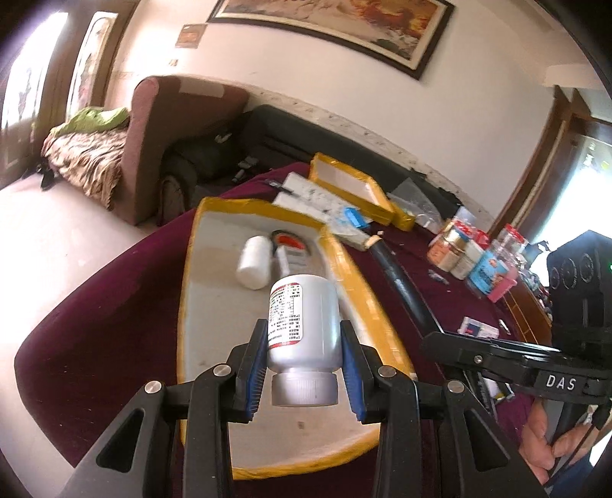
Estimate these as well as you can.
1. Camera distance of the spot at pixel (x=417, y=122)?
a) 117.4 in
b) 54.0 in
b
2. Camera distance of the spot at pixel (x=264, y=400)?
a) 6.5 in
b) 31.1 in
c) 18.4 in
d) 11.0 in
a
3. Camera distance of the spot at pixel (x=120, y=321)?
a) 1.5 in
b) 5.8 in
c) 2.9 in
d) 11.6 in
b
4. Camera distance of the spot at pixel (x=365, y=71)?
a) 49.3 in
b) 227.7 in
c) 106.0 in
a
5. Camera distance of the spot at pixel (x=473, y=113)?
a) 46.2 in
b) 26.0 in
a
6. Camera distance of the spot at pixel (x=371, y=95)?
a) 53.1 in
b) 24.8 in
a
